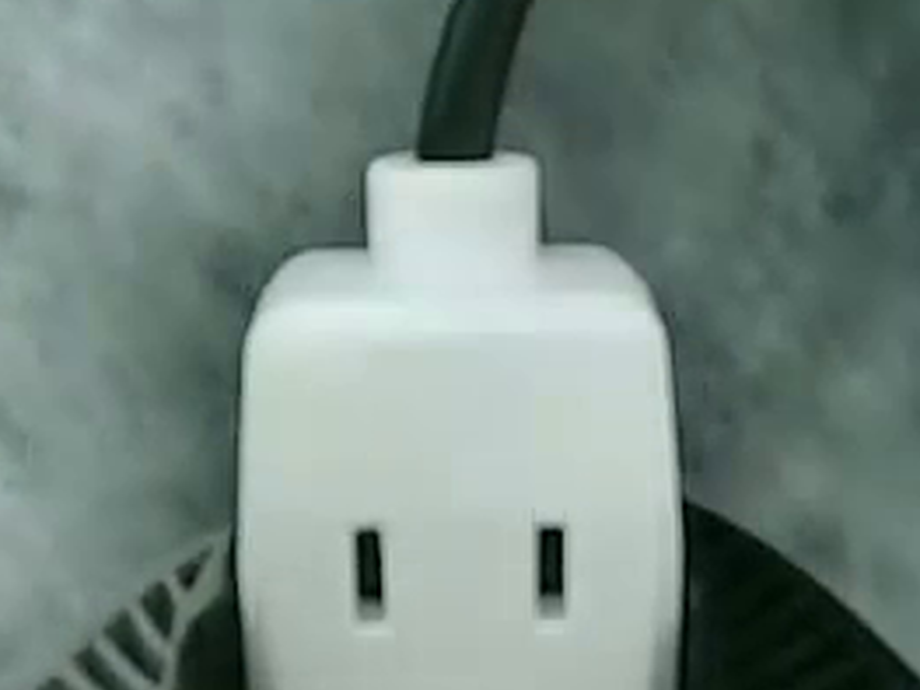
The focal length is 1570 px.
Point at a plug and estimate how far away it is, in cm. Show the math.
Position in the image: (460, 485)
Edges: (239, 562), (680, 562)
Size in pixels = 680 - 239 = 441 px
Actual size: about 3.0 cm
Distance = focal length * actual size / size in pixels = 1570 * 3.0 / 441 = 10.7 cm
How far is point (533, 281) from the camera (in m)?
0.105
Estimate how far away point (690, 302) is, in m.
0.125
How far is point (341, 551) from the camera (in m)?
0.105
